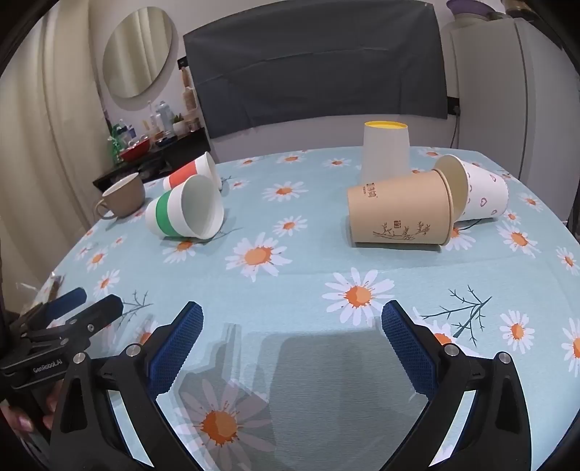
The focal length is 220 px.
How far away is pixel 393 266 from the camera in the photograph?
17.3 centimetres

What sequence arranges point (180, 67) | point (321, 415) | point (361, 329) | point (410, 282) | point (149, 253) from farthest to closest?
point (180, 67) → point (149, 253) → point (410, 282) → point (361, 329) → point (321, 415)

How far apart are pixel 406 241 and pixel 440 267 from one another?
39mm

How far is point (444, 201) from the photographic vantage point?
0.462ft

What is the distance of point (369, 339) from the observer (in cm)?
12.9

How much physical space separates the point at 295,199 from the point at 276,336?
0.193 m

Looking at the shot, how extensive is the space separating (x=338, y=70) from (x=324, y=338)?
3.206 ft

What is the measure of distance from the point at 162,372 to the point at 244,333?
0.089m

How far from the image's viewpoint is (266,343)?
0.460 feet

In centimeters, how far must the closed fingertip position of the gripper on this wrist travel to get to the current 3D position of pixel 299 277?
5.5

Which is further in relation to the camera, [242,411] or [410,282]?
[410,282]

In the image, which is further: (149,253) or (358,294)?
(149,253)

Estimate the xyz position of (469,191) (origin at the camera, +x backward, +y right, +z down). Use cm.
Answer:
(-15.3, 16.7, -4.6)

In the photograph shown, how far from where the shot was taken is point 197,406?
105 mm

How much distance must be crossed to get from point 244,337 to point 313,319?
51 millimetres

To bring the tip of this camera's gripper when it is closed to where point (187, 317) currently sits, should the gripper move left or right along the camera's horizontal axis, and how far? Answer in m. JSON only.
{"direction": "left", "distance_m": 0.049}

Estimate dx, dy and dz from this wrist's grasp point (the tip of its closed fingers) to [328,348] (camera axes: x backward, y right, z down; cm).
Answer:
(-0.1, 2.4, 3.2)

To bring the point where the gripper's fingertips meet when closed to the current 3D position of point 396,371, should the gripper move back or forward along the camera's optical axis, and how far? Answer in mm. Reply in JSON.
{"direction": "back", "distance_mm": 23}

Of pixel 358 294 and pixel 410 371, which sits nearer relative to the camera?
pixel 410 371

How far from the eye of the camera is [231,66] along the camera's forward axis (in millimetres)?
750

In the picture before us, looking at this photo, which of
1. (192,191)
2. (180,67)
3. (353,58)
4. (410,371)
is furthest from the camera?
(180,67)

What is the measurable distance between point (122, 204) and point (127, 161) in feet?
2.298

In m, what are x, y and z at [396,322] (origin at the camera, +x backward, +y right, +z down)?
(-0.091, 0.050, 0.038)

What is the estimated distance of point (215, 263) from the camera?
216 mm

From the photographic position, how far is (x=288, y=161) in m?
0.429

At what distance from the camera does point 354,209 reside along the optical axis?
0.570ft

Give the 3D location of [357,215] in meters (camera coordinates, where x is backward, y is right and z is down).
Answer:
(-0.173, 0.055, -0.020)
